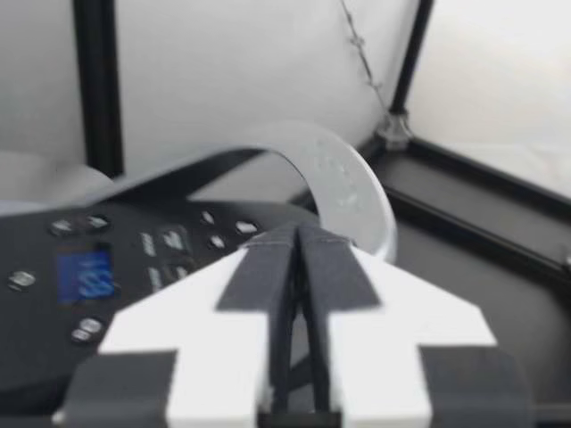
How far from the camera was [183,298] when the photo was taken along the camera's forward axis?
2.96 inches

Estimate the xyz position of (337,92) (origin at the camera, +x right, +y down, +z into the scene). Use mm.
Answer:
(43, -148, 710)

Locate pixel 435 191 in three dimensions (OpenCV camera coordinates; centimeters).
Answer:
(19.3, -2.9, 83.3)

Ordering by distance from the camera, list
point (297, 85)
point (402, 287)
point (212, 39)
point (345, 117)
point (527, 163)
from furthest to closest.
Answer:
1. point (527, 163)
2. point (345, 117)
3. point (297, 85)
4. point (212, 39)
5. point (402, 287)

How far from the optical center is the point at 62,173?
0.265 meters

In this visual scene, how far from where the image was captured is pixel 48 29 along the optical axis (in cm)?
33.6

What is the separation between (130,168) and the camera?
432 millimetres

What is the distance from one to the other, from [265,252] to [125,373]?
0.136 ft

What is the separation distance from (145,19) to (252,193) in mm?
267

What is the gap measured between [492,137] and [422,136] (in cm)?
11.6

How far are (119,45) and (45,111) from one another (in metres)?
0.064

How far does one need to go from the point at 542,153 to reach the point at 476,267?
343 mm

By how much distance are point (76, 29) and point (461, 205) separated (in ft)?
1.959

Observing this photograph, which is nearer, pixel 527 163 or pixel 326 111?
pixel 326 111

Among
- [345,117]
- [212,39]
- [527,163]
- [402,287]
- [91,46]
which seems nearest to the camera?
[402,287]

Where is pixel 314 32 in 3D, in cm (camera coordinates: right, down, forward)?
(1.2, -18.7, 59.6)

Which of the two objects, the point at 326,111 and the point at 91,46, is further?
the point at 326,111

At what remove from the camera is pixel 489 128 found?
941 mm

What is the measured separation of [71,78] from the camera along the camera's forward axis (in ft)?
1.199

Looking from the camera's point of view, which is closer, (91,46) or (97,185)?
(97,185)

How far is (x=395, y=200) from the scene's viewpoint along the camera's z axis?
776mm

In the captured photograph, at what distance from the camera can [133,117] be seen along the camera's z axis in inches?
16.38

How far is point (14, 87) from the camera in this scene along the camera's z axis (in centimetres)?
33.3
